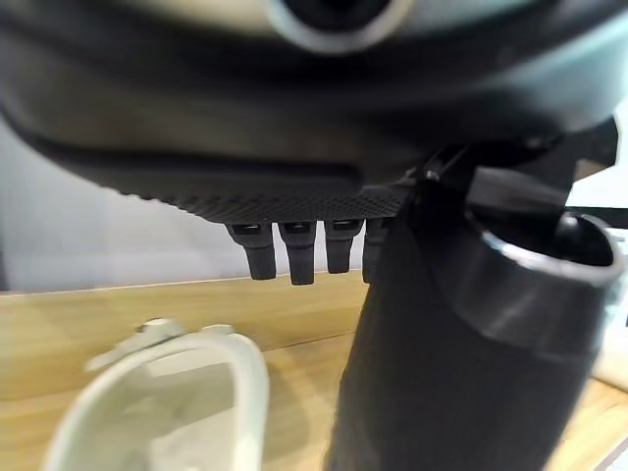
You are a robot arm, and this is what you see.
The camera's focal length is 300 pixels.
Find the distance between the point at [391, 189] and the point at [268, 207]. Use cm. approx 3.5 centimetres
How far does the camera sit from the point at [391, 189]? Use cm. I'd say 7.3 centimetres.
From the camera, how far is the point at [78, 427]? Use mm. Estimated at 126 millimetres.
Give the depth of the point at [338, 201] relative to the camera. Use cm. Around 8.4 centimetres.
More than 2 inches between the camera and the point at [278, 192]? Yes.
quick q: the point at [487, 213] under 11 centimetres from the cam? Yes.
